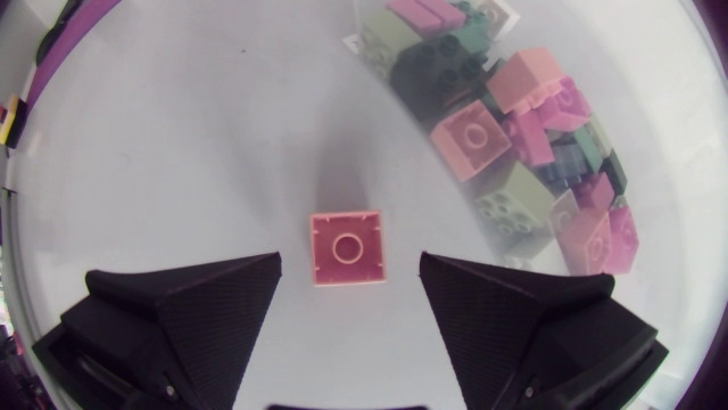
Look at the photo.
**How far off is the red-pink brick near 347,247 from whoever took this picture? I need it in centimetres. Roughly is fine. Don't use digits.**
eleven centimetres

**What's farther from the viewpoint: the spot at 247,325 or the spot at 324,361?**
the spot at 324,361

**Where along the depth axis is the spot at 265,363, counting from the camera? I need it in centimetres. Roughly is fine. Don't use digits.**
eleven centimetres

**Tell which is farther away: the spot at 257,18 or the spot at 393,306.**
the spot at 257,18

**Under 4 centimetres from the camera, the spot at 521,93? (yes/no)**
no

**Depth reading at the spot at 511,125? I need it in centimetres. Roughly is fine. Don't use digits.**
twelve centimetres

